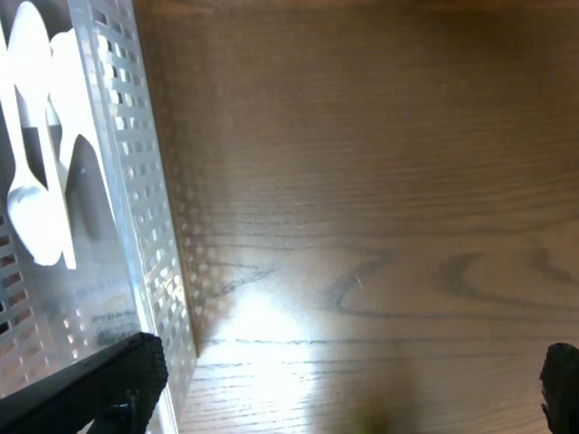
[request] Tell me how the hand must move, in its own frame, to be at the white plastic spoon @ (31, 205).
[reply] 21.2 cm to the left, then 2.9 cm down, then 17.2 cm forward
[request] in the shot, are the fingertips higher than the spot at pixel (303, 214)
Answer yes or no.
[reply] no
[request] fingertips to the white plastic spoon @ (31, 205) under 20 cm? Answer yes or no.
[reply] no
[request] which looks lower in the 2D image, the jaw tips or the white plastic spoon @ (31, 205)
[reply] the jaw tips
